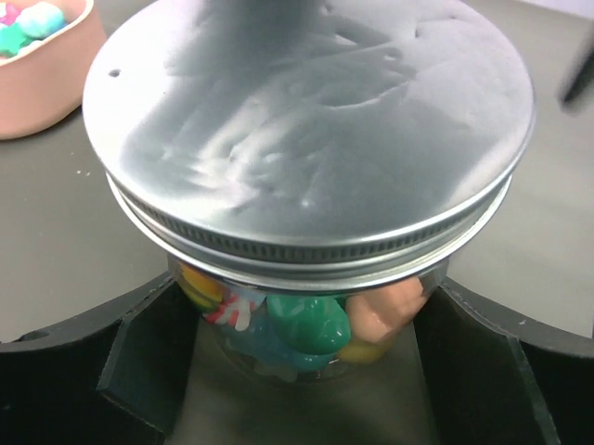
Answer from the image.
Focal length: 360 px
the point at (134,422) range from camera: 88 millimetres
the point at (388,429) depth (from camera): 109 millimetres
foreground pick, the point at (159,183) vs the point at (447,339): The point at (159,183)
